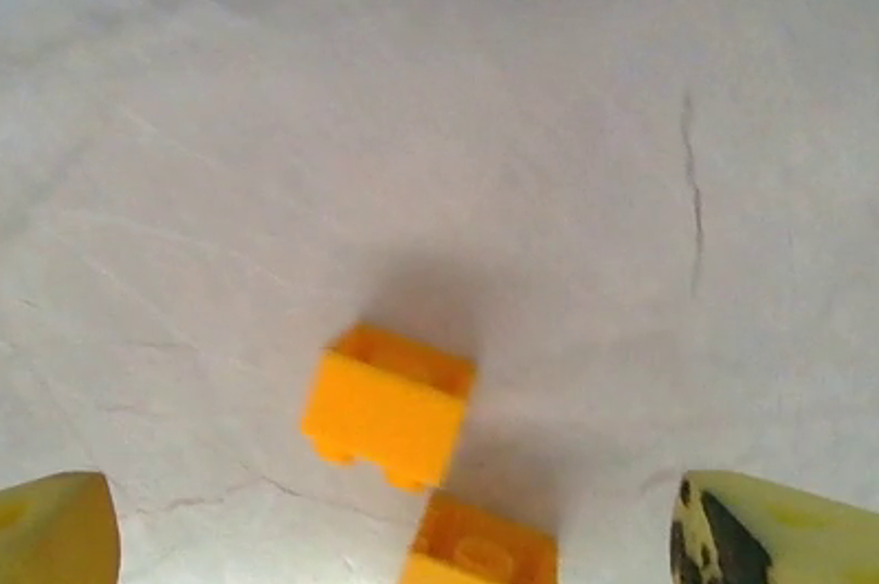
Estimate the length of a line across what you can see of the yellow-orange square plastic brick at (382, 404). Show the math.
True size ≈ 3.1 cm
Endpoints: (314, 382), (458, 430)
Size in pixels = √((458 - 314)² + (430 - 382)²) = 152 px
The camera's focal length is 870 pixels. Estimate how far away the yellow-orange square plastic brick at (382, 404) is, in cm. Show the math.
Depth = focal length × true size / size in pixels = 870 × 3.1 / 152 = 17.7 cm
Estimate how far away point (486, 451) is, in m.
0.202
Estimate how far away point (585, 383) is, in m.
0.197
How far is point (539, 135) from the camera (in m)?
0.197
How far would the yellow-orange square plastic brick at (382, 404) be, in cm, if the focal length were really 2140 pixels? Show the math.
Depth = focal length × true size / size in pixels = 2140 × 3.1 / 152 = 43.6 cm
